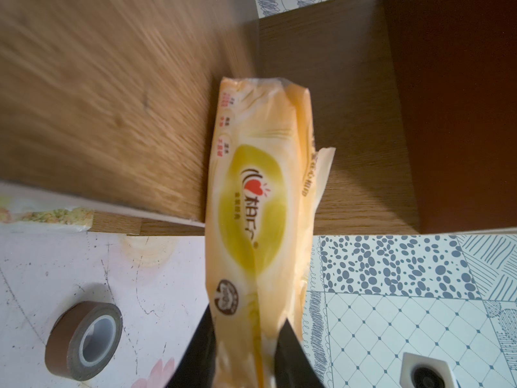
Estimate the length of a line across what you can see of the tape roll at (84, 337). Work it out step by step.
Actual size ~ 5.9 cm
Opposite edges: (51, 331), (116, 347)
Size in pixels = sqrt((116 - 51)**2 + (347 - 331)**2) = 67 px
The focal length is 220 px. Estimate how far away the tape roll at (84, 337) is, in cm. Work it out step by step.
Depth = focal length * actual size / size in pixels = 220 * 5.9 / 67 = 19.4 cm
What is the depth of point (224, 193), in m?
0.08
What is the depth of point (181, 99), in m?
0.08
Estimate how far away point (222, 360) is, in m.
0.07
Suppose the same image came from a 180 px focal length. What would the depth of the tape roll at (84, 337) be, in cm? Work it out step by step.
Depth = focal length * actual size / size in pixels = 180 * 5.9 / 67 = 15.9 cm
